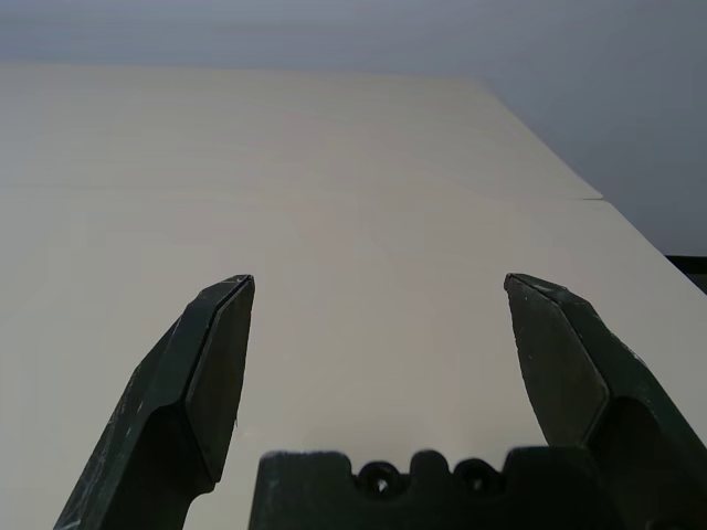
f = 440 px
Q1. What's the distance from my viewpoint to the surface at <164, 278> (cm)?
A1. about 31.1 cm

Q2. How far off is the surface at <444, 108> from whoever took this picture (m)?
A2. about 0.680 m

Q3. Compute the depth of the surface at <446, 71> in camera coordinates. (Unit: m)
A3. about 0.764 m

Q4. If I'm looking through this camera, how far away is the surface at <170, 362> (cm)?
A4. about 8.1 cm

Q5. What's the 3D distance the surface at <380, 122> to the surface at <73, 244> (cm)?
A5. about 42.2 cm

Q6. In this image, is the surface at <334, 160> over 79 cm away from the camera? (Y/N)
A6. N

